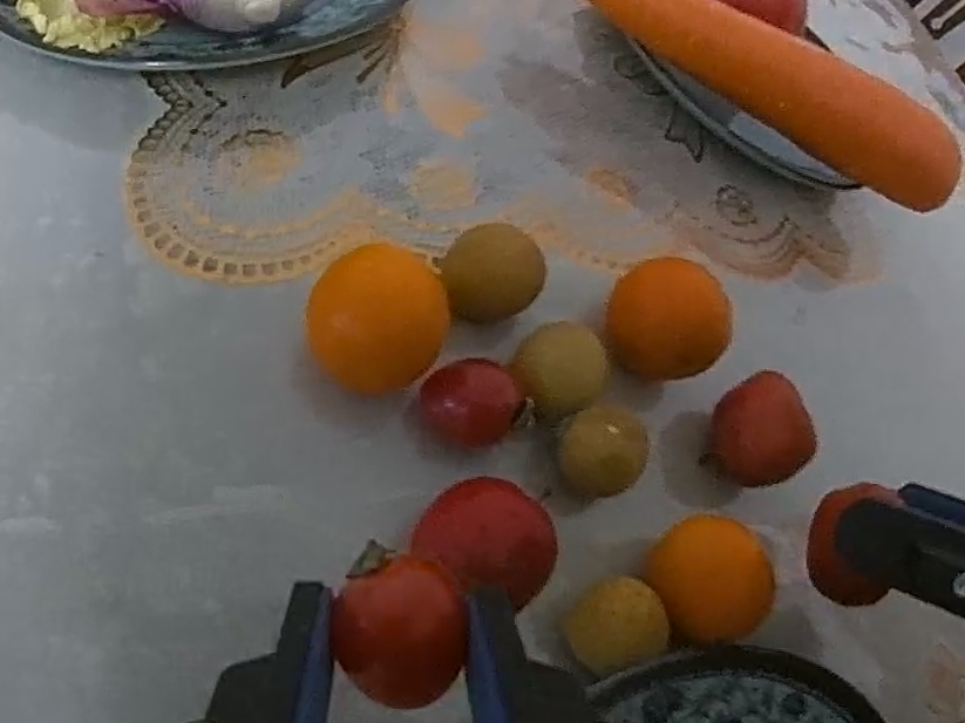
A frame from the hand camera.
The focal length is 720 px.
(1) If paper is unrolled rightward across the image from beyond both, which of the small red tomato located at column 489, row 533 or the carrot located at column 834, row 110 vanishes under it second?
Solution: the carrot
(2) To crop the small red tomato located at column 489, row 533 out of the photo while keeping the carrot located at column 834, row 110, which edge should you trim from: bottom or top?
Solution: bottom
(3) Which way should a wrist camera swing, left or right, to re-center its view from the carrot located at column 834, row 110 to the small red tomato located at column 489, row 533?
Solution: left
